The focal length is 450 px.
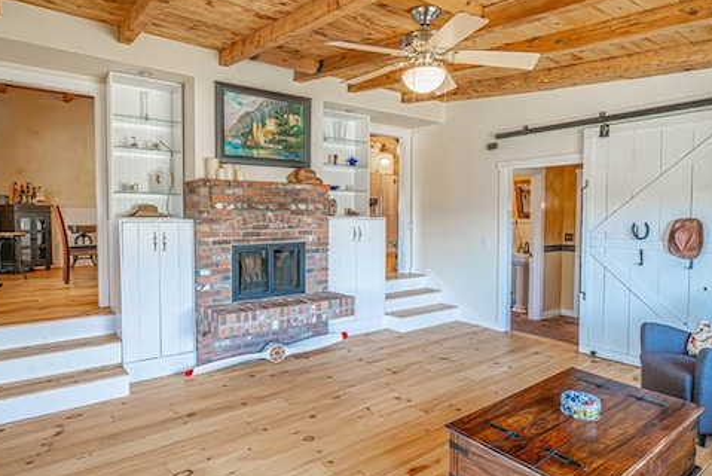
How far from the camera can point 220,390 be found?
384 centimetres

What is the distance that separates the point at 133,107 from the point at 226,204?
56.3 inches

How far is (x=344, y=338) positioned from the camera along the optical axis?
5.27 m

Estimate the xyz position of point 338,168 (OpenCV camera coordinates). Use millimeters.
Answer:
(-247, -930, 5984)

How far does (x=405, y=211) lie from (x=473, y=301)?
1662mm

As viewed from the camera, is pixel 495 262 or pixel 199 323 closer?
pixel 199 323

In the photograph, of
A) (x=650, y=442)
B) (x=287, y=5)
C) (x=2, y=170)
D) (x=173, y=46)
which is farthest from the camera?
(x=2, y=170)

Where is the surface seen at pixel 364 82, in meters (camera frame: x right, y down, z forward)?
(0.10, -1.78, 5.10)

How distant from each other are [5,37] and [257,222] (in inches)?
99.4

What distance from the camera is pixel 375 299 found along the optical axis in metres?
5.71

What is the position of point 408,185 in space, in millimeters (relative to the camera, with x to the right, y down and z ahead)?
(784, -811, 6871)

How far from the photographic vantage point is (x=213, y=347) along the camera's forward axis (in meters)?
4.33

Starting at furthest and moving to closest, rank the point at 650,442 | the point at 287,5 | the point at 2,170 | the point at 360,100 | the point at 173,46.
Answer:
the point at 2,170 > the point at 360,100 > the point at 173,46 > the point at 287,5 > the point at 650,442

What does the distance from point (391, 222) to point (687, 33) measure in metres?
5.99

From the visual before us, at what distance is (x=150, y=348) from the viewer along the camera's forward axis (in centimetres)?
403

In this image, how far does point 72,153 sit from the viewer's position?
7.76m

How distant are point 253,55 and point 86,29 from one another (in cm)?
139

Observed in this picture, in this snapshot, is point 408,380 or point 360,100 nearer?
point 408,380

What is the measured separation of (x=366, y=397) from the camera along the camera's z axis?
3739 millimetres

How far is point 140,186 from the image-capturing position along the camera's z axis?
455cm

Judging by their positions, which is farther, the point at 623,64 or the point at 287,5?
the point at 623,64

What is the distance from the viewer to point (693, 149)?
428 cm

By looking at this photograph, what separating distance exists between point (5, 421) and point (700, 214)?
6017mm
